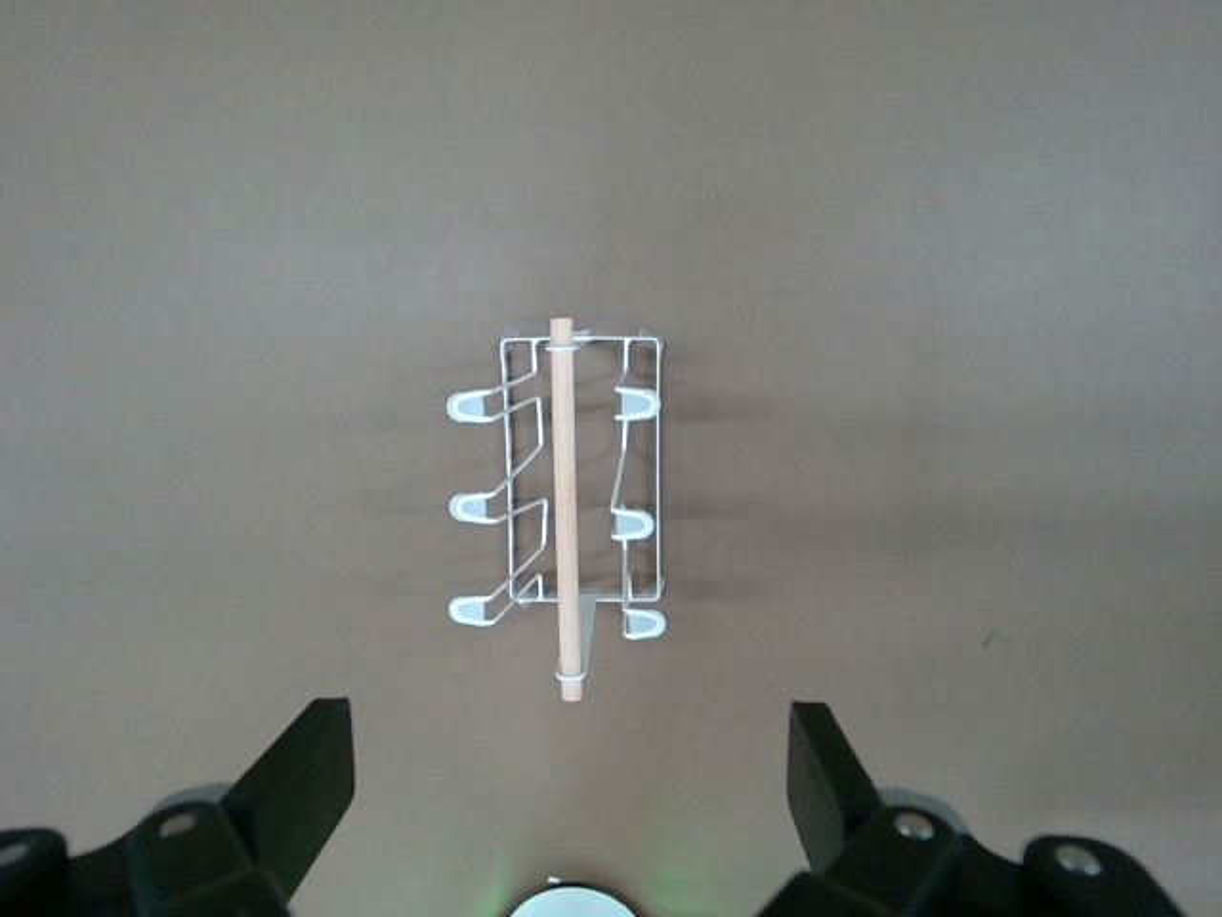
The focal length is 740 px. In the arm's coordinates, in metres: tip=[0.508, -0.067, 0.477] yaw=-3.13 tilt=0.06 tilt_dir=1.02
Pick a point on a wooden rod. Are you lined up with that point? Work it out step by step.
Wooden rod: pixel (562, 325)
Where the gripper would land: (623, 461)
Gap right in the image ≈ -0.031 m
Gap up in the image ≈ 0.106 m
Image right, in the arm's axes = (cos(yaw), sin(yaw)) = (cos(-3.13), sin(-3.13)) = (-1.000, -0.012)
Image up, in the arm's axes = (-sin(yaw), cos(yaw)) = (0.012, -1.000)
Move = gap right × image right + gap up × image up = -0.031 × (-1.000, -0.012) + 0.106 × (0.012, -1.000) = (0.032, -0.106) m
Goal = tip + move = (0.508, -0.067) + (0.032, -0.106) = (0.540, -0.173) m
Distance to move = √(0.032² + (-0.106)²) = 0.111 m
Lined up (within 0.02 m)? 0.111 ≥ 0.02, so no
